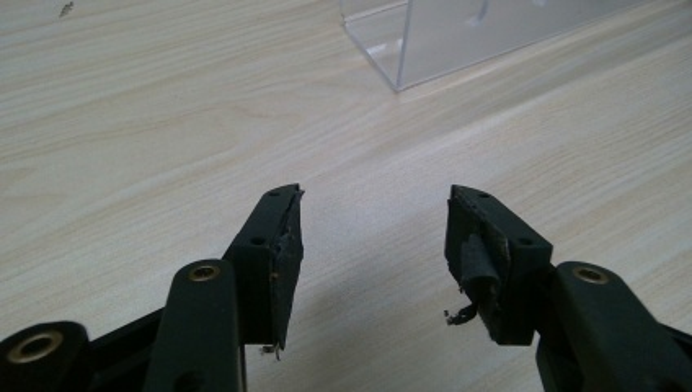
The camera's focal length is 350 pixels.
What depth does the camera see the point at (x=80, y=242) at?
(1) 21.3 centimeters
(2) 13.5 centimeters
(2) 13.5 centimeters
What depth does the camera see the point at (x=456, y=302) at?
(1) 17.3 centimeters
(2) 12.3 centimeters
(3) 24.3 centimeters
(2) 12.3 centimeters
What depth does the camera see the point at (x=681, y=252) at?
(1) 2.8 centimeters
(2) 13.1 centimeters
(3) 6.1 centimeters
(2) 13.1 centimeters
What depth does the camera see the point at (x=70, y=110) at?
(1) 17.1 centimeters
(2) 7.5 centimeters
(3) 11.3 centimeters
(1) 17.1 centimeters
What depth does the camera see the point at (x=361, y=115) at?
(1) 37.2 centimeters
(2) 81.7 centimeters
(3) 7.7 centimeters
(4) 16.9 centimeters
(4) 16.9 centimeters
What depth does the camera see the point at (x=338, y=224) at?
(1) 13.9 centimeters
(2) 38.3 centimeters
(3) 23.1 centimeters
(1) 13.9 centimeters
